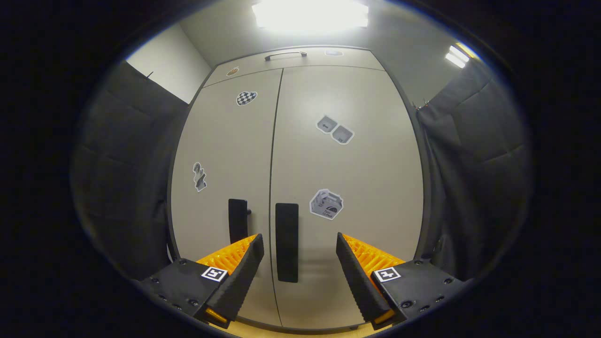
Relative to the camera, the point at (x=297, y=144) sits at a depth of 23.4cm.
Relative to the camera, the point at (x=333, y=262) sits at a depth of 19.1cm.
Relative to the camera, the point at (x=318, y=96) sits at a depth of 24.8cm.
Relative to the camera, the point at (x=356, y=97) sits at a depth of 23.8cm.
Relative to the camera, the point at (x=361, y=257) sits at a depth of 9.1cm.
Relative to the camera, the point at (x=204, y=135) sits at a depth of 26.6cm.
